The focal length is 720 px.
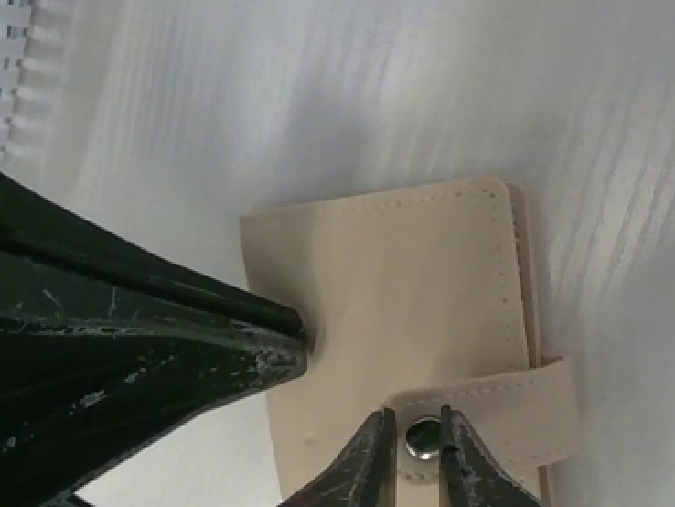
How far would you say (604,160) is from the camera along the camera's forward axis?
6.04 inches

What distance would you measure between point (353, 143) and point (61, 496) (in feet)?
0.353

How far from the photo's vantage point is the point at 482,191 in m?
0.158

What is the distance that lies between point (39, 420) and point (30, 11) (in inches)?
5.69

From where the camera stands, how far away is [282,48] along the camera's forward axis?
19.6 cm

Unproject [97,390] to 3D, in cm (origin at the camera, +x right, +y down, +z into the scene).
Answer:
(-5.0, 2.9, 15.7)

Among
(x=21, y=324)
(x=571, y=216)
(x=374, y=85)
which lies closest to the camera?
(x=21, y=324)

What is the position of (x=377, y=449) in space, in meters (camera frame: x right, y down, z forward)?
(0.007, 0.032, 0.115)

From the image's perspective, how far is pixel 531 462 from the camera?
0.150 metres

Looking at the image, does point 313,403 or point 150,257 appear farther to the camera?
point 313,403

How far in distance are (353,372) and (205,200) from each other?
71 millimetres

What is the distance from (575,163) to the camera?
15.7cm

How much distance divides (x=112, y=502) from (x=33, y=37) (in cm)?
15.4

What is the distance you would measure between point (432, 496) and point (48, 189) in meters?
0.163

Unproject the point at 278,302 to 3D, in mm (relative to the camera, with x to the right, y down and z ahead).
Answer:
(-15, 13, 190)

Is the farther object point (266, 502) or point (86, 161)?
point (86, 161)

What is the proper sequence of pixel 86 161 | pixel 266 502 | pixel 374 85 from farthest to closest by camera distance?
pixel 86 161
pixel 266 502
pixel 374 85

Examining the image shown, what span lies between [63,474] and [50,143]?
0.402 feet

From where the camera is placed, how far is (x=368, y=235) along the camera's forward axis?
172mm

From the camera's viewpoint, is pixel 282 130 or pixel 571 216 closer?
pixel 571 216

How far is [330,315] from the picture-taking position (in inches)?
7.10

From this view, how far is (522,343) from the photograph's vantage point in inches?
6.00

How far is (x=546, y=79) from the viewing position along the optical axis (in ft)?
0.522
